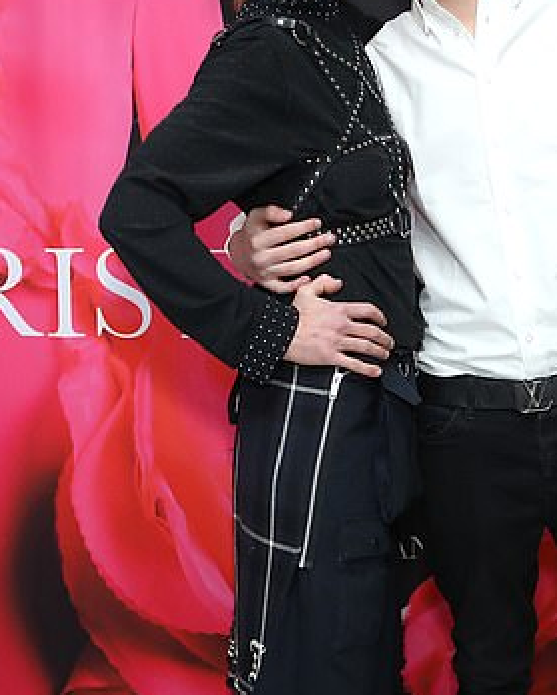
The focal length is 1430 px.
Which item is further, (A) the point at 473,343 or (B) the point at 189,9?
(B) the point at 189,9

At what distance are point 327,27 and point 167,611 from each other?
1221 mm

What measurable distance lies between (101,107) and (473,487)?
99 centimetres

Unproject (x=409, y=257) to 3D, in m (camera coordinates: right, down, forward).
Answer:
(0.18, -0.13, 1.99)

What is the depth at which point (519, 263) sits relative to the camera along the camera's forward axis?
2061mm

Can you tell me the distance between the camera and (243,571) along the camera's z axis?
192cm

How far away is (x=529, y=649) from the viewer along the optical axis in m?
2.22

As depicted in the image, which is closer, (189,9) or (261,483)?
(261,483)

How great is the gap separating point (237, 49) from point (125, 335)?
898mm

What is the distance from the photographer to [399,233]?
198 centimetres

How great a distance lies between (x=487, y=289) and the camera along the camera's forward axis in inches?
81.5

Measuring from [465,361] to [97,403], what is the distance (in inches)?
33.1

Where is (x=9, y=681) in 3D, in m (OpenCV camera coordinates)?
(-0.50, 0.63, 2.74)

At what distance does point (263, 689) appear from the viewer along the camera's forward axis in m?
1.87

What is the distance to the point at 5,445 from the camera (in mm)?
2693

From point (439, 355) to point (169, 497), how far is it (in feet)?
2.49

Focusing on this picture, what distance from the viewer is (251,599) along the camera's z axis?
1.90 m

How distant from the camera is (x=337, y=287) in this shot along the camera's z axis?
1.88 metres

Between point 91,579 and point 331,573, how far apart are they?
0.97m

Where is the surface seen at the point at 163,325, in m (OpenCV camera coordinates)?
(-0.21, -0.04, 2.62)

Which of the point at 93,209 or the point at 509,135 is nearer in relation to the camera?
the point at 509,135
